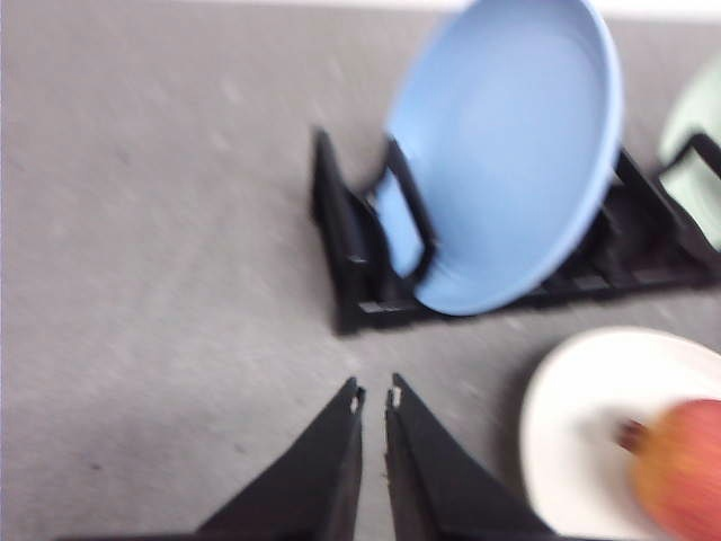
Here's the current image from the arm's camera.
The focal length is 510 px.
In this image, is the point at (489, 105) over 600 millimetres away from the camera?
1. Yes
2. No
2

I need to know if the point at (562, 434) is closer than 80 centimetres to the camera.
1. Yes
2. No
1

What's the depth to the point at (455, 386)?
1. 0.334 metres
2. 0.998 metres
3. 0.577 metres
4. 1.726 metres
1

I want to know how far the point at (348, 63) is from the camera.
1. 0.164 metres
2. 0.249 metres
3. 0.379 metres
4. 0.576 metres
4

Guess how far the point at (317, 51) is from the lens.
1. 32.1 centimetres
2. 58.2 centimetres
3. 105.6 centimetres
2

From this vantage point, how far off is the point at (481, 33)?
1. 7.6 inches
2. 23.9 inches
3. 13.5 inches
3

